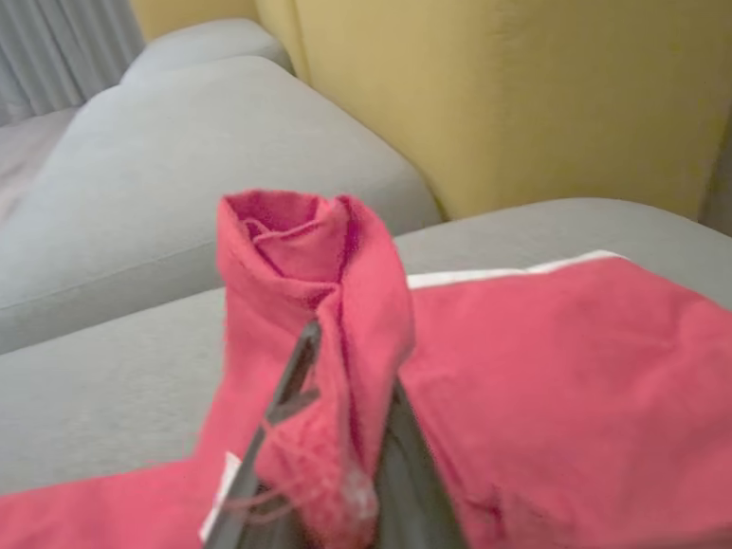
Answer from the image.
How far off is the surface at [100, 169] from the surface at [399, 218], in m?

0.435

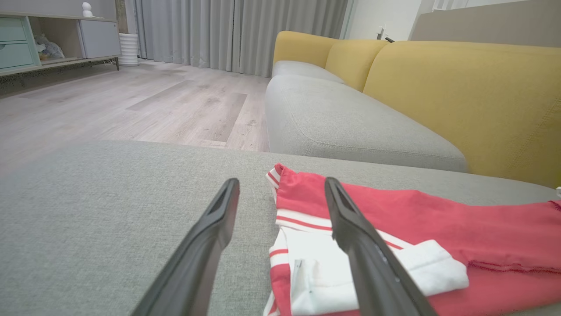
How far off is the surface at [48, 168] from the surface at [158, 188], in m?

0.155

